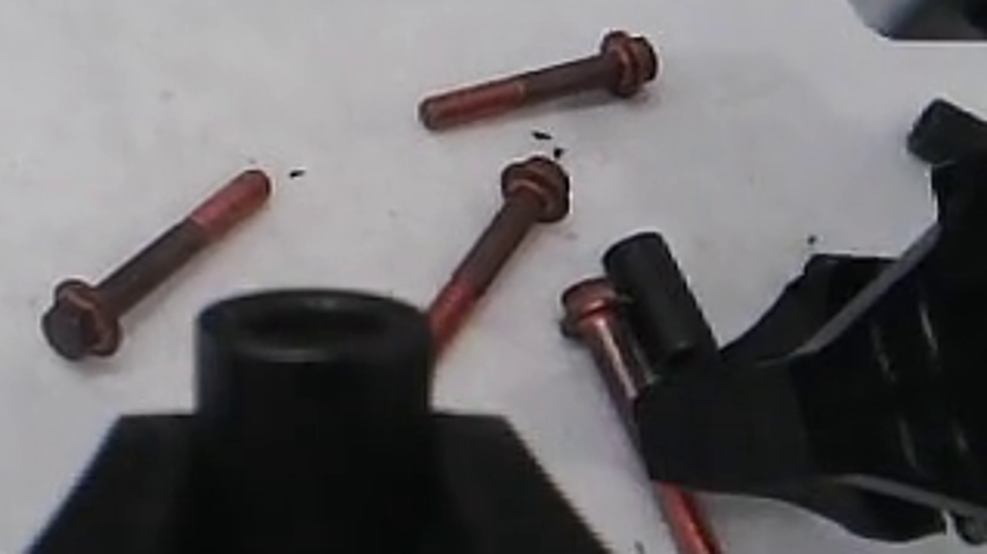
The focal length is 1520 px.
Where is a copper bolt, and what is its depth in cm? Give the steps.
Pixel: (620, 69)
Edge pixels: (435, 130), (653, 52)
Size in the image = √((653 − 435)² + (130 − 52)²) = 232 px
True size ≈ 6.9 cm
Depth = focal length × true size ÷ size in the image = 1520 × 6.9 ÷ 232 = 45.2 cm
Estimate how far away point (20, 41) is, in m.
0.407
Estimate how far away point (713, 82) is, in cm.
46.1
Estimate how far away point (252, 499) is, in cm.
10.5
